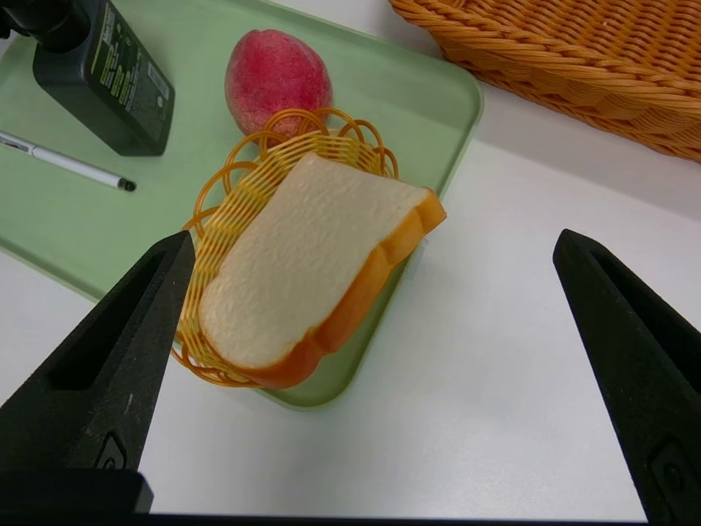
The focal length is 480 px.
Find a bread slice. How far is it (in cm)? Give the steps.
Pixel: (345, 220)
Edge pixels: (230, 365), (381, 177)
Span in pixels = √((381 − 230)² + (365 − 177)²) = 241 px
Actual span ≈ 12.7 cm
Depth = focal length × actual span ÷ span in pixels = 480 × 12.7 ÷ 241 = 25.3 cm
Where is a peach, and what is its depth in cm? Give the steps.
Pixel: (277, 79)
Edge pixels: (225, 91), (320, 58)
Span in pixels = √((320 − 225)² + (91 − 58)²) = 101 px
Actual span ≈ 6.5 cm
Depth = focal length × actual span ÷ span in pixels = 480 × 6.5 ÷ 101 = 30.9 cm
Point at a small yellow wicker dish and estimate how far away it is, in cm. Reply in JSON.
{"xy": [219, 223], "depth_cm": 29.9}
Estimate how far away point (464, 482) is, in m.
0.284
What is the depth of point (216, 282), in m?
0.286
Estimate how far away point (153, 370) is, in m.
0.093
